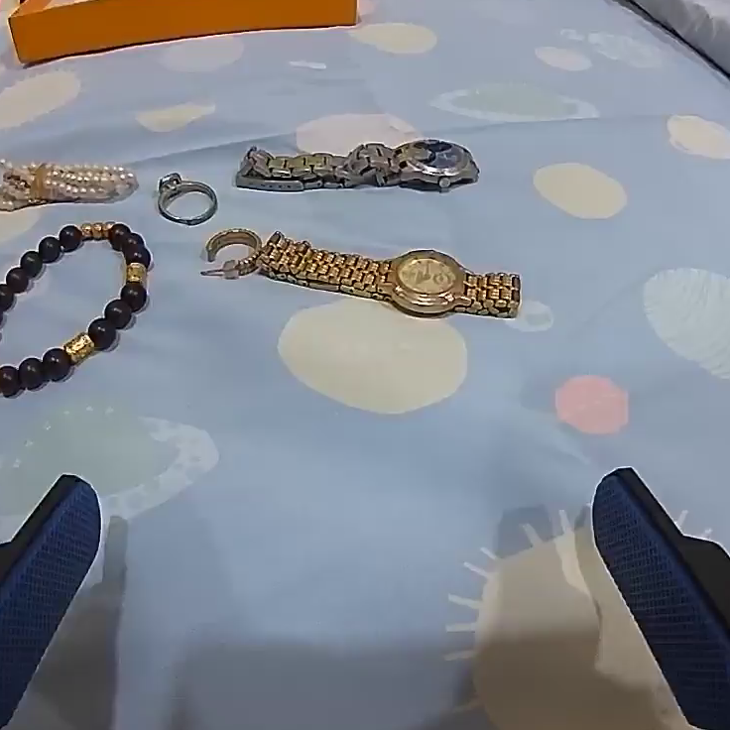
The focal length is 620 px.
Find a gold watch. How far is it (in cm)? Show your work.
Location: (424, 283)
Opposite edges: (206, 252), (520, 295)
Apparent size = √((520 − 206)² + (295 − 252)²) = 317 px
Physical size ≈ 9.6 cm
Distance from the camera = focal length × physical size / apparent size = 620 × 9.6 / 317 = 18.8 cm
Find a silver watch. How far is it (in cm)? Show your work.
Location: (429, 162)
Opposite edges: (240, 165), (475, 164)
Apparent size = √((475 − 240)² + (165 − 164)²) = 235 px
Physical size ≈ 8.4 cm
Distance from the camera = focal length × physical size / apparent size = 620 × 8.4 / 235 = 22.2 cm
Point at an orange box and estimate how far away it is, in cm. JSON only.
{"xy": [109, 5], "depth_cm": 29.9}
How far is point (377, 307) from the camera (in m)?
0.172
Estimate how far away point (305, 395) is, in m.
0.152
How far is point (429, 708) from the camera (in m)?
0.100
